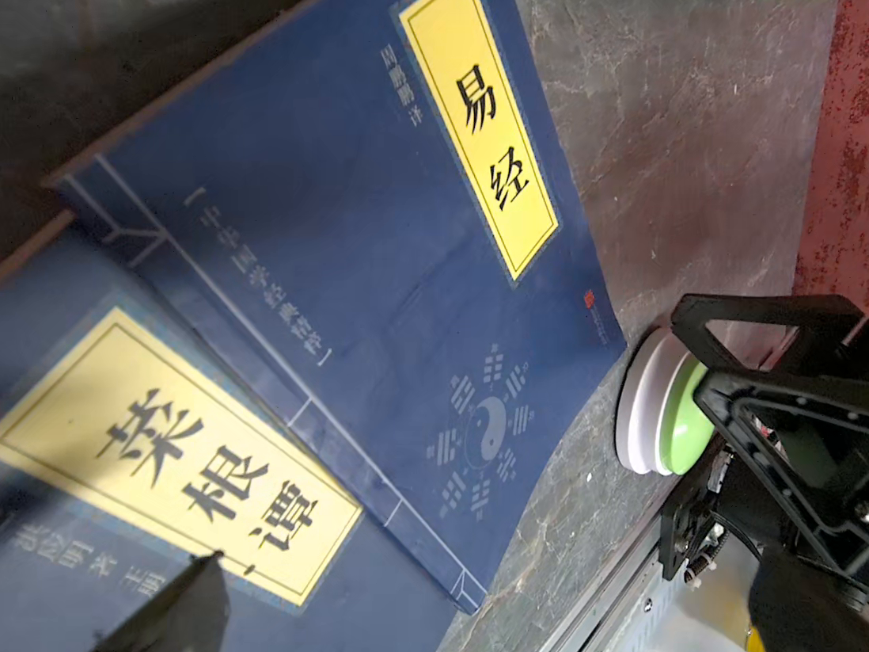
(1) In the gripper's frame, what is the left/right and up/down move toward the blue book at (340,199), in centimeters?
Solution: Left by 3.9 centimeters; up by 4.3 centimeters.
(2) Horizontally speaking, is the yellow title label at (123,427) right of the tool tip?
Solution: No.
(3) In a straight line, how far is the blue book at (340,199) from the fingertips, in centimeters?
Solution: 9.0 centimeters.
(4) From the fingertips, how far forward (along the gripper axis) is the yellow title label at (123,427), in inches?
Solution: 0.9 inches.
